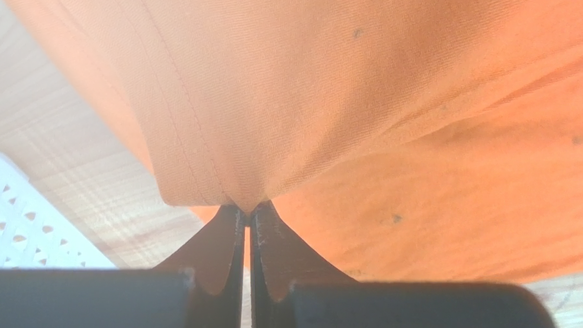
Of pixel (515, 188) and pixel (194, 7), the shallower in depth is pixel (194, 7).
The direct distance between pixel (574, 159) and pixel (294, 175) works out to 5 inches.
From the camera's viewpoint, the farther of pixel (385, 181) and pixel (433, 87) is pixel (385, 181).
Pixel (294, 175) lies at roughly 6 inches from the camera.
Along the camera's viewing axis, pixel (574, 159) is 7 inches out.
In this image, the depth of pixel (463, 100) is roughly 6 inches.
